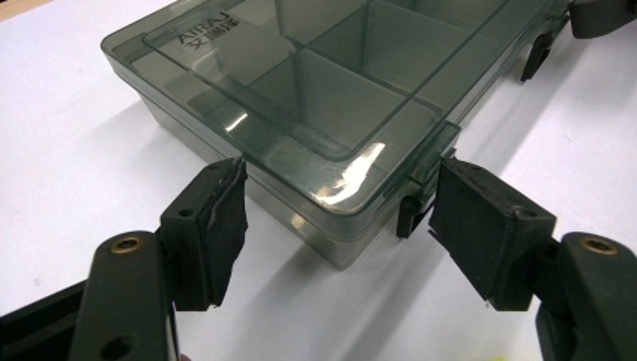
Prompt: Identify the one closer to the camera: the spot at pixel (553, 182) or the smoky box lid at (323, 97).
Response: The smoky box lid at (323, 97).

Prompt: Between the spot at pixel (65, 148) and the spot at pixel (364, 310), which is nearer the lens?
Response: The spot at pixel (364, 310).

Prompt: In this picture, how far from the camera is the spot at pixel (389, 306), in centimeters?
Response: Roughly 11.2 cm.

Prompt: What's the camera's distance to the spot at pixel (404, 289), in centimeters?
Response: Roughly 11.5 cm.

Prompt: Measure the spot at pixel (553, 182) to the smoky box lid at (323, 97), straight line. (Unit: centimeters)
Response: Roughly 10.6 cm.

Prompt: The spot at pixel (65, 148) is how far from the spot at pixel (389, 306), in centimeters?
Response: Roughly 17.3 cm.

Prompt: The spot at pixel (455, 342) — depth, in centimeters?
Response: Roughly 10.5 cm.

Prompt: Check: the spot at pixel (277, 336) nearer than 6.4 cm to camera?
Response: No.

